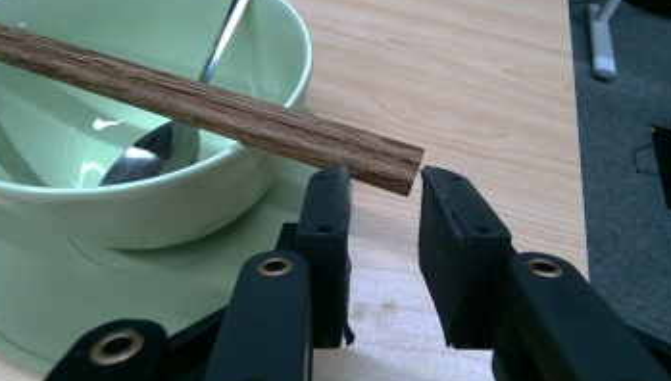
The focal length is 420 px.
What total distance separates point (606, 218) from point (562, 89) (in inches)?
36.45

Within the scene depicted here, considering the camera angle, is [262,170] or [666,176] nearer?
[262,170]

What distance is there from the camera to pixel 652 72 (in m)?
1.394

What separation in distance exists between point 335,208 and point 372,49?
0.690 ft

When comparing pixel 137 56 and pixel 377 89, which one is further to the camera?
pixel 377 89

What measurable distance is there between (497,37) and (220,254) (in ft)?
0.781

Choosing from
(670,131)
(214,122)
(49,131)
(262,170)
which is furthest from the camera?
(670,131)

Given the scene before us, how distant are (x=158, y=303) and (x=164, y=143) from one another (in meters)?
0.059

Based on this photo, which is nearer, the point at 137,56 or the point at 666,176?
the point at 137,56

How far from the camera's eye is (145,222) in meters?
0.120

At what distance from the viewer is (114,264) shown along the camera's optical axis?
0.161 metres

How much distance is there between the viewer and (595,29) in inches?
57.82

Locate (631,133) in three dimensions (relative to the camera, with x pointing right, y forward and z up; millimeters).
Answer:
(876, 1195, 168)

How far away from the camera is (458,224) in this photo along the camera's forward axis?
3.08 inches

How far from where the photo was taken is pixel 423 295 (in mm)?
165

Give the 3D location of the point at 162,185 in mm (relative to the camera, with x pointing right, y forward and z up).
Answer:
(-43, 107, 1)

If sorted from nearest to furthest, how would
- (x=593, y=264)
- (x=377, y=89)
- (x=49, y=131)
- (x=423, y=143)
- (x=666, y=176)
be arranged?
(x=49, y=131) < (x=423, y=143) < (x=377, y=89) < (x=593, y=264) < (x=666, y=176)

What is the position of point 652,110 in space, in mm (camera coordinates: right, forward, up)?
(998, 1267, 251)

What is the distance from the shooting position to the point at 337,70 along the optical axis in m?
0.252

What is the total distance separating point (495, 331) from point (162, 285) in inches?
4.89

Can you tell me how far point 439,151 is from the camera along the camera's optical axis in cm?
21.5

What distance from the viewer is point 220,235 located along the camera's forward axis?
0.172 metres

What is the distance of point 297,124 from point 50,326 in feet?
0.387
